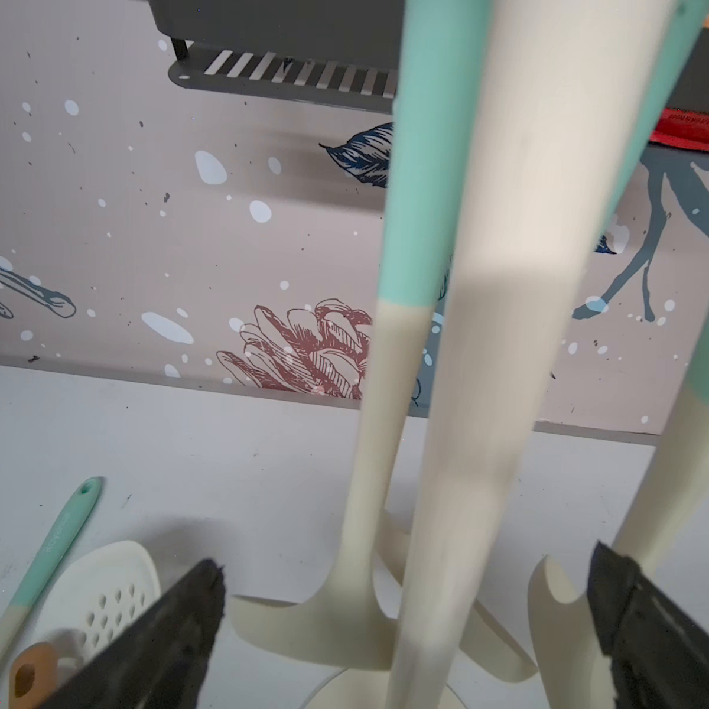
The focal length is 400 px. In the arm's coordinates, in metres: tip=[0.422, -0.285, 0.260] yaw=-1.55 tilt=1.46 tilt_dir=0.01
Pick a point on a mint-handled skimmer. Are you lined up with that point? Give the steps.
Mint-handled skimmer: at (81, 503)
Going straight down, the gripper lands at: (407, 572)
Gap right in the image ~ -0.259 m
Gap up in the image ~ 0.170 m
Image right, in the arm's axes = (cos(yaw), sin(yaw)) = (cos(-1.55), sin(-1.55)) = (0.021, -1.000)
Image up, in the arm's axes = (-sin(yaw), cos(yaw)) = (1.000, 0.021)
Move = gap right * image right + gap up * image up = -0.259 * (0.021, -1.000) + 0.170 * (1.000, 0.021) = (0.165, 0.263) m
Goal = tip + move = (0.422, -0.285) + (0.165, 0.263) = (0.587, -0.022) m
Length of the move = sqrt(0.165**2 + 0.263**2) = 0.310 m
Lined up (within 0.02 m)? 0.310 >= 0.02, so no
